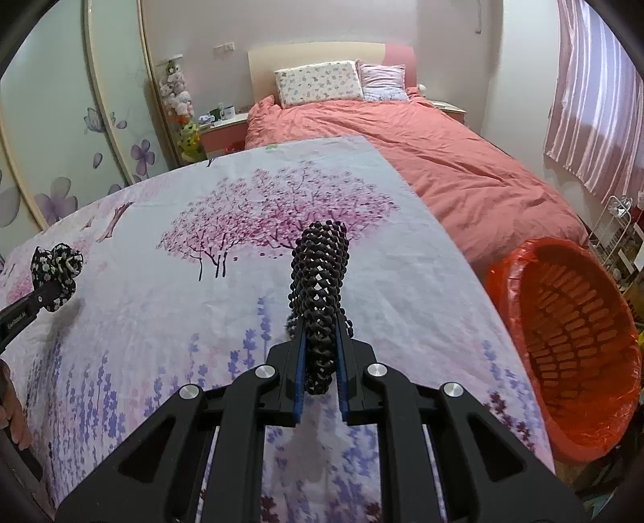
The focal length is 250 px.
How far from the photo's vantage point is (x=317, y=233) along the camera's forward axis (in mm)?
140

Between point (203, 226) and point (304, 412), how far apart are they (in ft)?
0.691

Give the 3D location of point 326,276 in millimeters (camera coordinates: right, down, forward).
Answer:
(2, 7, 125)

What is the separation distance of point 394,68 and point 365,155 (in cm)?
206.3

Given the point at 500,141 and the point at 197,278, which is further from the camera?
the point at 500,141

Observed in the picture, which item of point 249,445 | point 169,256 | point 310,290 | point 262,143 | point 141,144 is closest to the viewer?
point 249,445

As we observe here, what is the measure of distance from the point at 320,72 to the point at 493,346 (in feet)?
6.785

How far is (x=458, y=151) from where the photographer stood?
968mm

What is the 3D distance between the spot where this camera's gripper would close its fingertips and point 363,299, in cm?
5.4

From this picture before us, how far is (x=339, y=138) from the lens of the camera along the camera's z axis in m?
0.392

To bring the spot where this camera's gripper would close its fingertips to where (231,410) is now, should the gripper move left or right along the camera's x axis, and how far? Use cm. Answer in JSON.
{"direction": "left", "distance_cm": 2.7}

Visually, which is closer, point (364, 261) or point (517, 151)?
point (364, 261)

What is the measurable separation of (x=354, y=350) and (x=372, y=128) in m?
1.329

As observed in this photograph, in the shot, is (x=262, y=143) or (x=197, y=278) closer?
(x=197, y=278)

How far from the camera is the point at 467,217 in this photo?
0.607m

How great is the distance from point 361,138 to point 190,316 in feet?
1.244

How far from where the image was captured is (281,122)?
1286 millimetres

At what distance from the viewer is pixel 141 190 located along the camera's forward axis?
34.1 cm

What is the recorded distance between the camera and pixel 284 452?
107 mm

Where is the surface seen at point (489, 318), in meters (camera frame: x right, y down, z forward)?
(0.125, 0.041, 0.152)

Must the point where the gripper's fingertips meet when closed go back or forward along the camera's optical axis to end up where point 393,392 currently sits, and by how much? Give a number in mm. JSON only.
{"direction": "back", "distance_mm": 63}

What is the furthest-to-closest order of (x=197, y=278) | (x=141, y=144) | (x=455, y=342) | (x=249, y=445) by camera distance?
(x=141, y=144)
(x=197, y=278)
(x=455, y=342)
(x=249, y=445)

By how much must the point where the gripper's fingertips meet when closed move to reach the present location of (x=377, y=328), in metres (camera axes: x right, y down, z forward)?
(0.036, 0.007, 0.029)

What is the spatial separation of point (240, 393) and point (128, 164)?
1818 mm

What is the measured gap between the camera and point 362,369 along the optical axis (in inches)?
3.20

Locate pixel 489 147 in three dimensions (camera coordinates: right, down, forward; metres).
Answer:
(0.940, -0.650, 1.052)

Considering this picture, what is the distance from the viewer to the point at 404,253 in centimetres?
20.1
